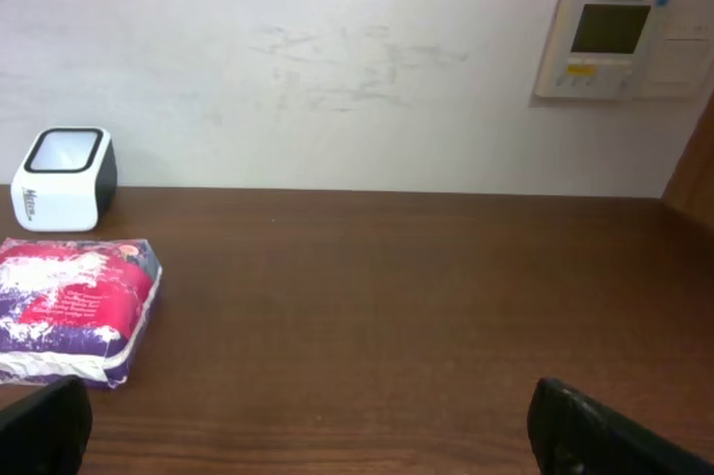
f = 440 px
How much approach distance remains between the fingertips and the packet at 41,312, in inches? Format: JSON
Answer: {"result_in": 6.5}
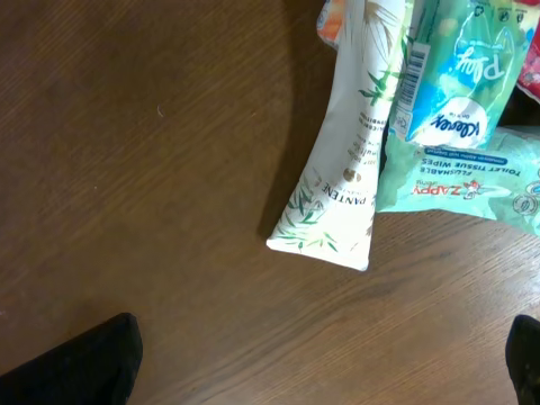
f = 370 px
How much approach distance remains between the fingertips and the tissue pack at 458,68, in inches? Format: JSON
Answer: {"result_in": 4.8}
